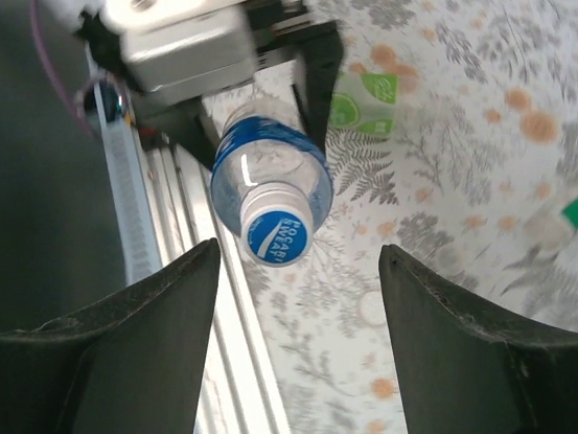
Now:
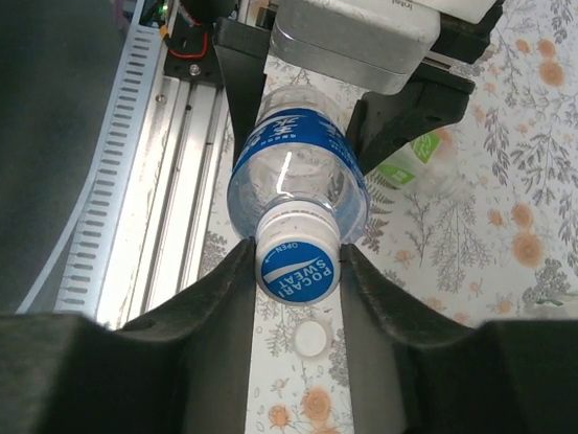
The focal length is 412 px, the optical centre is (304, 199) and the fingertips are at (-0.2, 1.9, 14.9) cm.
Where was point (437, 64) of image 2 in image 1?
[294, 27]
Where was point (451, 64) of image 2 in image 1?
[306, 20]
